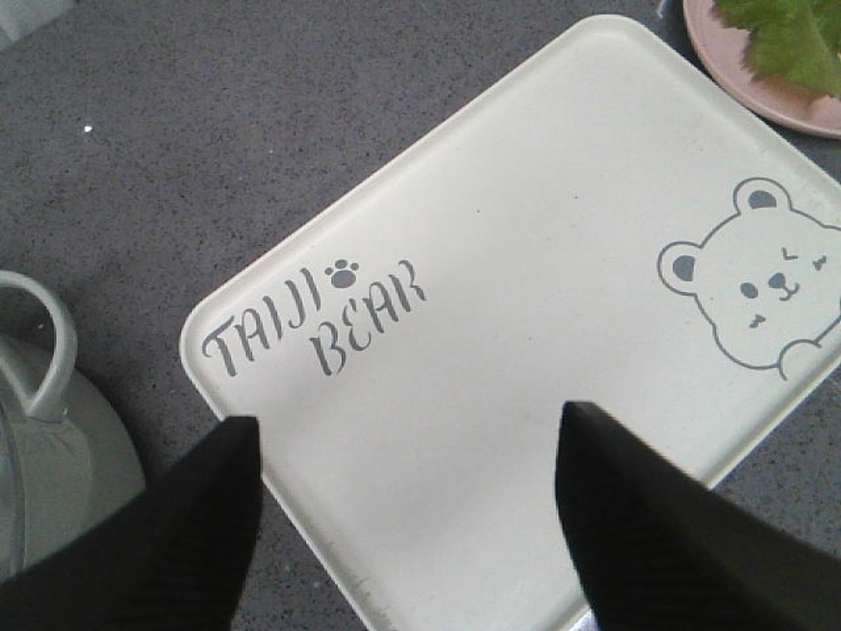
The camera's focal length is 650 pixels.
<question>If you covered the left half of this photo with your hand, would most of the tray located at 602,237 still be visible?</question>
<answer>Yes.</answer>
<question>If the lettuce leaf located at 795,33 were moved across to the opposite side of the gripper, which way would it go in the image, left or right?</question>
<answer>Left.</answer>
